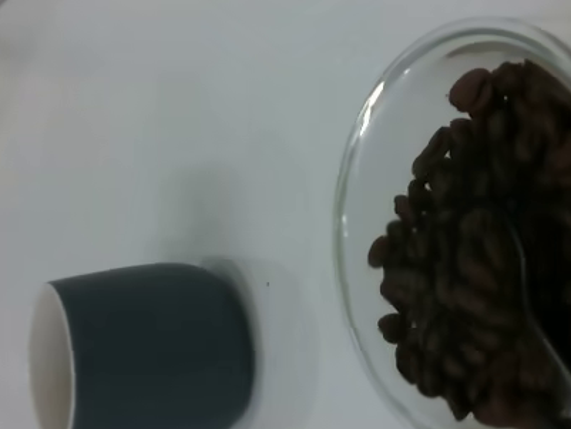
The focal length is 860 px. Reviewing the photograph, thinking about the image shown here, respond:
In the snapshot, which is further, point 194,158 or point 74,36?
point 74,36

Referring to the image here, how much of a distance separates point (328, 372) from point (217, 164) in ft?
0.434

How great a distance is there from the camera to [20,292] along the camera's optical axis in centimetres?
78.1

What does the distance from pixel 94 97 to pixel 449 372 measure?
0.454m

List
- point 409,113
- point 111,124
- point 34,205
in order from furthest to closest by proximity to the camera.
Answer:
point 34,205 > point 111,124 > point 409,113

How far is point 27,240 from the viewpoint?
29.71 inches

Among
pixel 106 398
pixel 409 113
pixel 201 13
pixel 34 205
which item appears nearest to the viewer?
pixel 409 113

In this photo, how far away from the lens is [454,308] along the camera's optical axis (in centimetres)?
18.1

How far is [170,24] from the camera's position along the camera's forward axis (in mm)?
478

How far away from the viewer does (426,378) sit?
0.605 ft

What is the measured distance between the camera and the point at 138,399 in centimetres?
36.8

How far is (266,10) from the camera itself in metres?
0.387

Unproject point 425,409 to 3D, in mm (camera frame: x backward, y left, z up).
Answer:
(-190, -31, -43)

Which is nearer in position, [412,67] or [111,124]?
[412,67]

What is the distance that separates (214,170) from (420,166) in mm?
255

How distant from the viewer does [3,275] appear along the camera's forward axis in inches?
32.81

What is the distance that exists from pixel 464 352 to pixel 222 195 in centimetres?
26.2

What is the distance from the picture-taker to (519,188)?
173 millimetres

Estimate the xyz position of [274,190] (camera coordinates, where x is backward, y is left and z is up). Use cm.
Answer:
(-38.6, 0.5, 1.1)

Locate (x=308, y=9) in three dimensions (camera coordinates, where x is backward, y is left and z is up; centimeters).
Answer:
(-35.8, -0.9, 8.4)

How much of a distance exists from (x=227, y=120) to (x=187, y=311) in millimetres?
97

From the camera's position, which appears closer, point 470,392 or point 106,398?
point 470,392

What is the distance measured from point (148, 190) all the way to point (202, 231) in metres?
0.076
